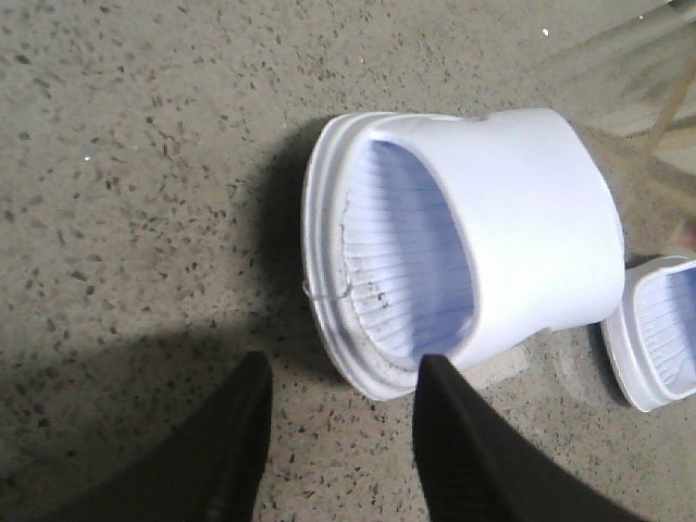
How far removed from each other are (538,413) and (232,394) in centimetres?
21.0

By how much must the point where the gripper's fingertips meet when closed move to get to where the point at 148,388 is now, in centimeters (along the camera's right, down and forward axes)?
(-4.8, 0.3, 1.5)

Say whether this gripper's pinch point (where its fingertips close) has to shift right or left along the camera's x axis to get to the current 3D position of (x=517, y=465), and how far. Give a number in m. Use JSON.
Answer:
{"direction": "right", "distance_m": 0.024}

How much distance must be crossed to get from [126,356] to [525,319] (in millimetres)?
124

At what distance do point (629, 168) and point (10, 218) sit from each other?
1.481ft

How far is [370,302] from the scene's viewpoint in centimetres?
16.0

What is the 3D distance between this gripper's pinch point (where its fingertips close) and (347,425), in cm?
6.3

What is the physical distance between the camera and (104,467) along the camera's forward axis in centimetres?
12.1

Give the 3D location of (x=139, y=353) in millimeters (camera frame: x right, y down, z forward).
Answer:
(-51, 28, 132)

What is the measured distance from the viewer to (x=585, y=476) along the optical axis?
0.277 m

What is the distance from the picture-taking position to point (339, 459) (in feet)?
0.550

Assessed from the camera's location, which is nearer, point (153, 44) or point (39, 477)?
point (39, 477)

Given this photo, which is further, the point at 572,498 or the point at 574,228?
the point at 574,228

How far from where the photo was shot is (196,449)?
2.92 inches

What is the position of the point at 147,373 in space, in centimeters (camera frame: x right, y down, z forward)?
(-4.9, 3.3, 13.2)

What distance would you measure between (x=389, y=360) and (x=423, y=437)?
4.7 centimetres

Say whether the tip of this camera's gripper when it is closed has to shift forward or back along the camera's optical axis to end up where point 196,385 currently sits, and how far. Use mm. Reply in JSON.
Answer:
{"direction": "forward", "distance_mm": 24}

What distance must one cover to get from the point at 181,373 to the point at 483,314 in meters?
0.090

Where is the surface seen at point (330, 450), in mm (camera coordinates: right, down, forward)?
(-6, 65, 166)

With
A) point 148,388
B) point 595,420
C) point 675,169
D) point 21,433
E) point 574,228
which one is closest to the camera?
point 21,433

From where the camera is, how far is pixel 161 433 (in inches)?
5.17

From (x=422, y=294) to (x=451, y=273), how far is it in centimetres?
1.2

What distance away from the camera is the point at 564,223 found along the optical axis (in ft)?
0.641

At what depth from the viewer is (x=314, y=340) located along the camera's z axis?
0.171 metres

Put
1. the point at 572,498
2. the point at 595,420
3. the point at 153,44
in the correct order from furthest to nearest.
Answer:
the point at 595,420
the point at 153,44
the point at 572,498

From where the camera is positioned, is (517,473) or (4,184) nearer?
(517,473)

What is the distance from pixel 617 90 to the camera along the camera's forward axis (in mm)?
472
